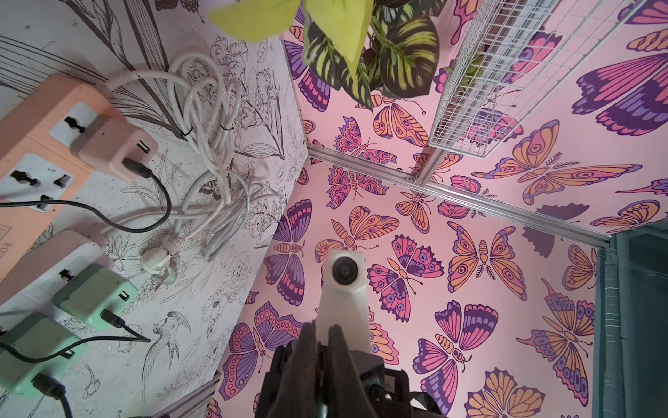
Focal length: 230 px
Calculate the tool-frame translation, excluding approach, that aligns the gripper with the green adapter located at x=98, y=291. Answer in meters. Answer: left by 0.206 meters / down by 0.075 meters
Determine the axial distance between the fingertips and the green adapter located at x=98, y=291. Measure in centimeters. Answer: 9.6 centimeters
